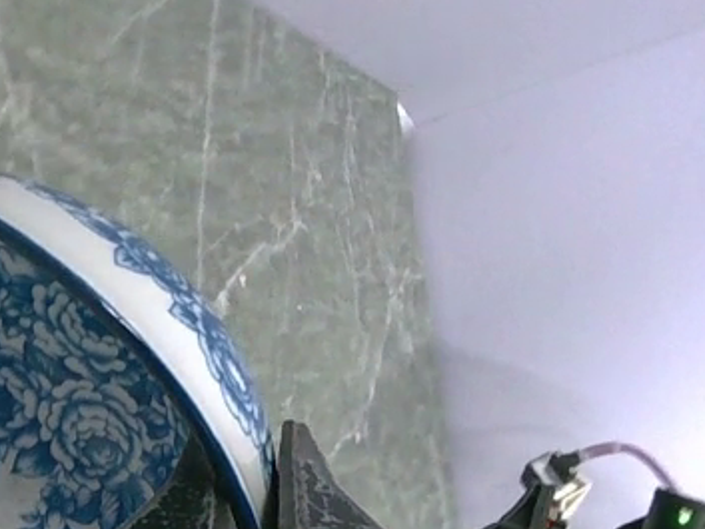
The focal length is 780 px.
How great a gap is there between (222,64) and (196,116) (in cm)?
6.8

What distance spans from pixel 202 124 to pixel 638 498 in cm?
57.0

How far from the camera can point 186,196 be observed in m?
0.564

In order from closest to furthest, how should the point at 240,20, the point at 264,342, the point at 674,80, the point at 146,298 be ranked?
the point at 146,298 < the point at 264,342 < the point at 240,20 < the point at 674,80

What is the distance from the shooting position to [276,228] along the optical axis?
2.152 feet

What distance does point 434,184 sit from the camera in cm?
96.6

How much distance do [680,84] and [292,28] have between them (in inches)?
15.63

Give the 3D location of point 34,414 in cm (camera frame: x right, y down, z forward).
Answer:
(-6.4, 3.0, 14.9)

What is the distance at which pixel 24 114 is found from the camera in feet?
1.473

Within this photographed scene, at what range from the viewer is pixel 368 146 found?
844 mm

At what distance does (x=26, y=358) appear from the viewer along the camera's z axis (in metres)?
0.145

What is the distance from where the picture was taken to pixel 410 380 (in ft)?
2.671

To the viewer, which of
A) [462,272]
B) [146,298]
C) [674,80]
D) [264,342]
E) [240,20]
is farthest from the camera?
[462,272]

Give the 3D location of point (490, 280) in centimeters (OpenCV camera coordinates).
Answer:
(15.4, 2.0, 91.4)

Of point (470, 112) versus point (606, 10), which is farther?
point (470, 112)

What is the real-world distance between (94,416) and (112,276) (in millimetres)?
56

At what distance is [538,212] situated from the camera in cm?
89.8

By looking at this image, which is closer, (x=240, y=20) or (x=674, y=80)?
(x=240, y=20)

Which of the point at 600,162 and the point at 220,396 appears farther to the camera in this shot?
the point at 600,162

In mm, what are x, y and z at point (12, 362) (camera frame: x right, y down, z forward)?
(-67, 19, 147)

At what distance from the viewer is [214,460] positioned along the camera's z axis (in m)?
0.097

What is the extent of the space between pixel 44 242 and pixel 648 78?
2.806ft

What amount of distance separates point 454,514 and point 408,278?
0.850ft
